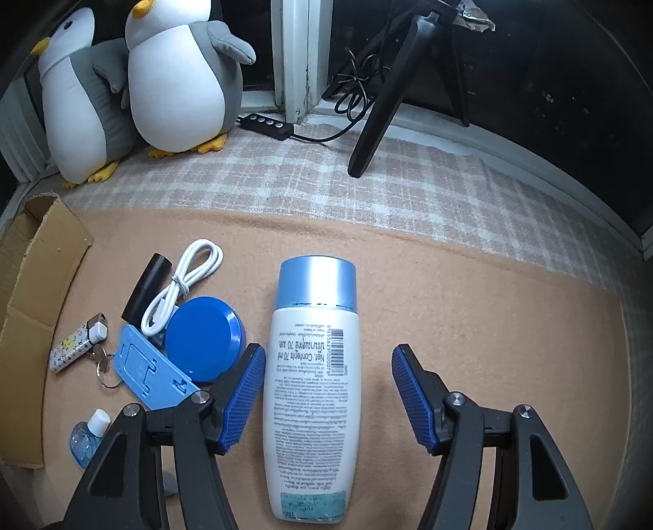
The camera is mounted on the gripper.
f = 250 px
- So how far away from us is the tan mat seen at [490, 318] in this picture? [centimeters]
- 15.3 centimeters, roughly.
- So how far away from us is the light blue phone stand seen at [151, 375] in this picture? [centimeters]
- 11.3 centimeters, roughly.
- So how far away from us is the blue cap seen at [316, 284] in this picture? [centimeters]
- 12.3 centimeters, roughly.
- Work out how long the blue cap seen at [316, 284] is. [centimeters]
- around 4.0 centimeters
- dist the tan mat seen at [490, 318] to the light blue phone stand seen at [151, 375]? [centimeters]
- They're about 22.3 centimeters apart.
